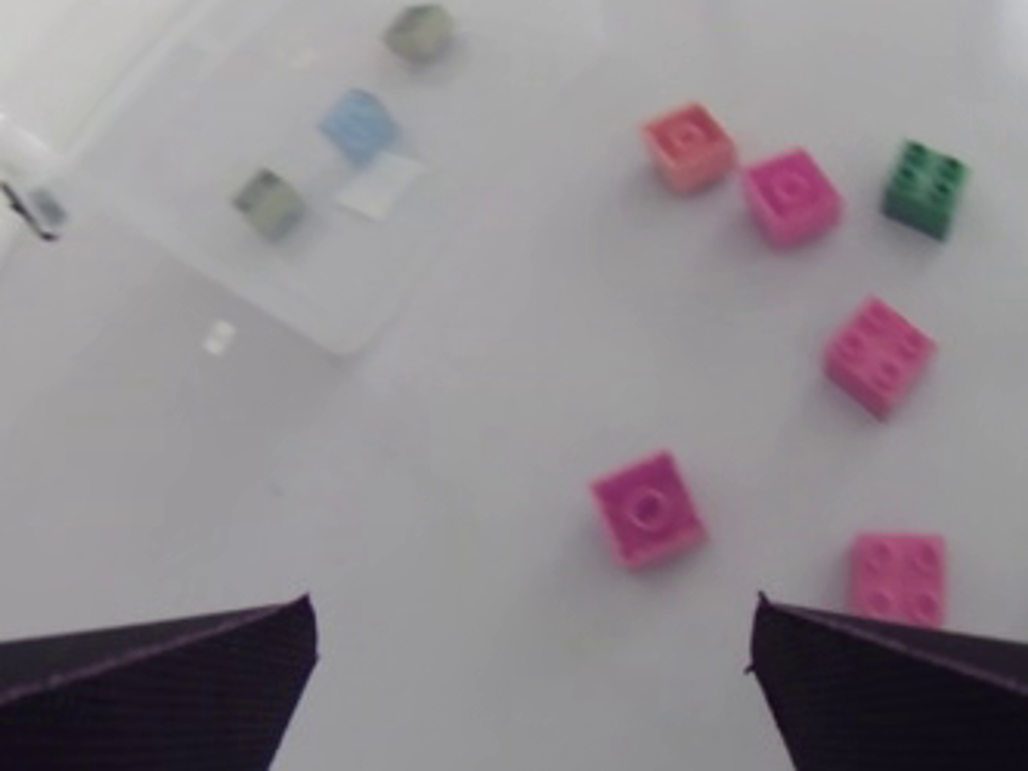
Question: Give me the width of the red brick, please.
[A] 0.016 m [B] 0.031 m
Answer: [B] 0.031 m

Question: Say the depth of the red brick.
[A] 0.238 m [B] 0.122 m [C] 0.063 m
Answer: [A] 0.238 m

